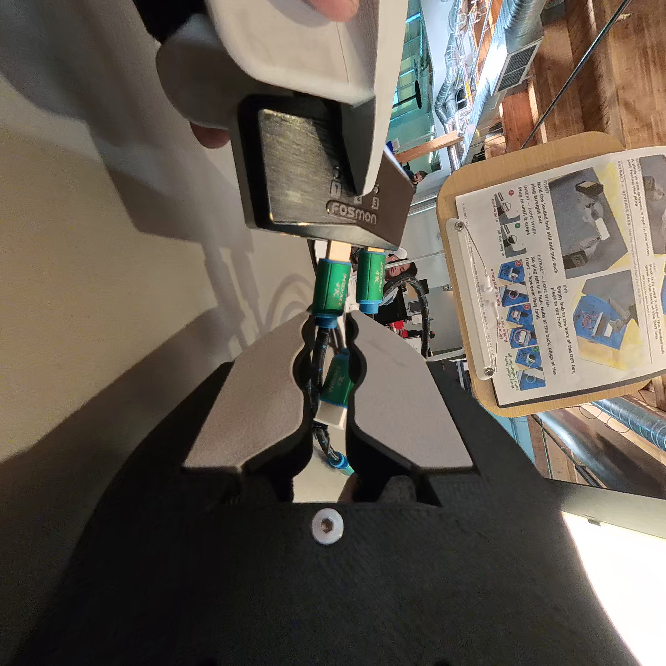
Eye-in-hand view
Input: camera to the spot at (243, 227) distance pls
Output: 18.3 centimetres
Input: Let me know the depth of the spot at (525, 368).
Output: 37.0 centimetres
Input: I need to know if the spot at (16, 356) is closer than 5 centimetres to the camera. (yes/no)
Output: No
